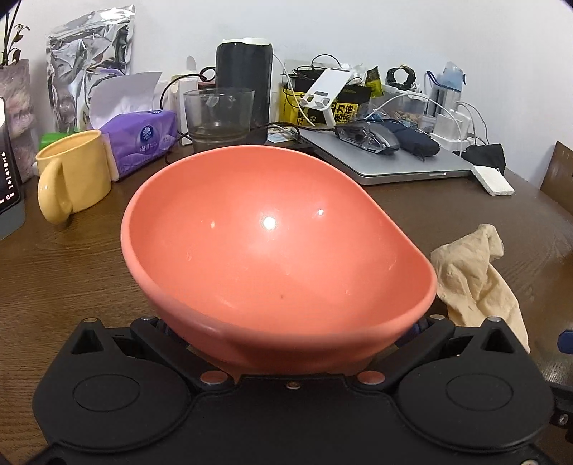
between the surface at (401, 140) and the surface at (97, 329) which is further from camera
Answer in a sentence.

Between the surface at (401, 140) and the surface at (97, 329), the greater distance from the camera belongs to the surface at (401, 140).

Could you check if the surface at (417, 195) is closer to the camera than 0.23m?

Nope.

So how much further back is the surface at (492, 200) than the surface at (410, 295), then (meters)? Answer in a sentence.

The depth of the surface at (492, 200) exceeds that of the surface at (410, 295) by 0.259m.

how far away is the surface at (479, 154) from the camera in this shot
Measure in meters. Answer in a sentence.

From the lens, the surface at (479, 154) is about 0.470m away.

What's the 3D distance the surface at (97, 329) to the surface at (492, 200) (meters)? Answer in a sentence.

A straight line from the surface at (97, 329) to the surface at (492, 200) would be 0.507m long.

